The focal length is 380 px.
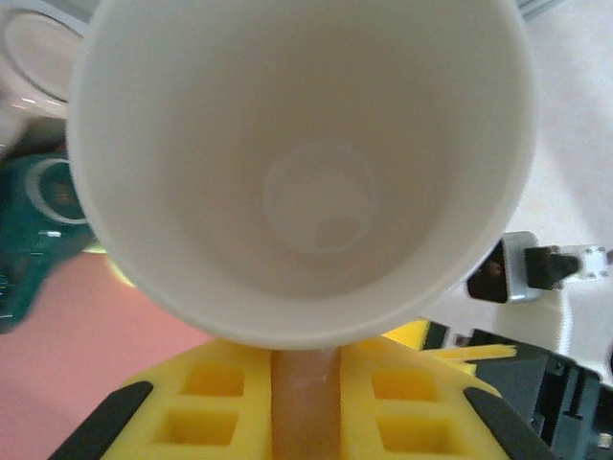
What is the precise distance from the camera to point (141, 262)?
6.3 cm

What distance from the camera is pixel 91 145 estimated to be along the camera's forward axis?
0.067m

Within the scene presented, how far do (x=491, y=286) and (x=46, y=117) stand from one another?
0.319 metres

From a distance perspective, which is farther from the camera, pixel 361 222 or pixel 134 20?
pixel 361 222

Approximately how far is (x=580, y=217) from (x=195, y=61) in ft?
2.372

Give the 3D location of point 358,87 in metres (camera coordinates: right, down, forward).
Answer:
(0.015, -0.039, 0.103)

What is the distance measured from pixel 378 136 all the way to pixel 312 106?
0.022 metres

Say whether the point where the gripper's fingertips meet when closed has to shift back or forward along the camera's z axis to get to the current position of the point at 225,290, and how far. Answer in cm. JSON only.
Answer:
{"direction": "back", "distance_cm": 2.3}

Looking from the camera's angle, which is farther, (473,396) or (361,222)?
(361,222)

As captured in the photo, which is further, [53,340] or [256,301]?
[53,340]

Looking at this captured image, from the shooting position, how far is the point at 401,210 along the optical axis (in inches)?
4.27

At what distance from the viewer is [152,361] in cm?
37.6

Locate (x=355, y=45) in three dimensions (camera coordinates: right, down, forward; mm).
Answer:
(12, -44, 91)

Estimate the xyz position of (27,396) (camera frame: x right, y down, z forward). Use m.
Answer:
(-0.212, 0.128, 0.284)

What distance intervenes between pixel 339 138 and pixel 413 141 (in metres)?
0.031

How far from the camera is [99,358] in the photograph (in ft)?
1.099

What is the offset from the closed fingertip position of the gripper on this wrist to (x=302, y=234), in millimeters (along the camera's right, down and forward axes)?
(-2, -28, 32)

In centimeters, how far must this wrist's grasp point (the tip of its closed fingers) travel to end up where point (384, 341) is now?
2.3

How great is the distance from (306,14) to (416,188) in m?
0.051

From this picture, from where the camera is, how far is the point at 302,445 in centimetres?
7.7

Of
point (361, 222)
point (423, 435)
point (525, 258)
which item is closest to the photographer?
point (423, 435)

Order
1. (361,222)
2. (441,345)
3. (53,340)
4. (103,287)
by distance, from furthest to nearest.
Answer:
(103,287) > (53,340) > (441,345) > (361,222)

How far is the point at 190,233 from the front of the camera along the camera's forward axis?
8.5cm

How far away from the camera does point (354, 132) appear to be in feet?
0.389

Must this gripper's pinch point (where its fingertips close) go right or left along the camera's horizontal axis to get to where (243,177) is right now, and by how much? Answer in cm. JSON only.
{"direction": "left", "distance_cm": 2.0}

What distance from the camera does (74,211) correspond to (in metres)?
0.248

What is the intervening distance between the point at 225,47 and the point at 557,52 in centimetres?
78.0
